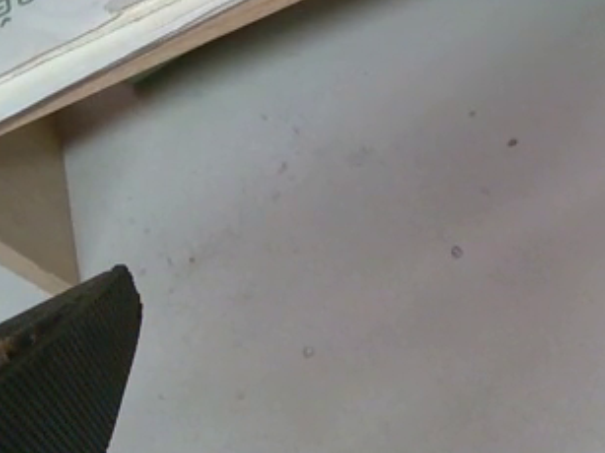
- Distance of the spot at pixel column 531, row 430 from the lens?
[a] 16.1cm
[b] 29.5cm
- [b]
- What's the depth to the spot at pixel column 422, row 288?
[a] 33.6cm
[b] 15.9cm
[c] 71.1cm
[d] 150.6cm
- [a]
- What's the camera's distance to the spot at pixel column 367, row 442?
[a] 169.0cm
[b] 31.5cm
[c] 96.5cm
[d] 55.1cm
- [b]
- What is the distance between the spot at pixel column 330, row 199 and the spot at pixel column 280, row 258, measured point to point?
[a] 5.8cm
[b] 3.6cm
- [b]
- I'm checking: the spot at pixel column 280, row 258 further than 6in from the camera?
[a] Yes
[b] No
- [a]
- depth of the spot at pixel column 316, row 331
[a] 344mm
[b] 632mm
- [a]
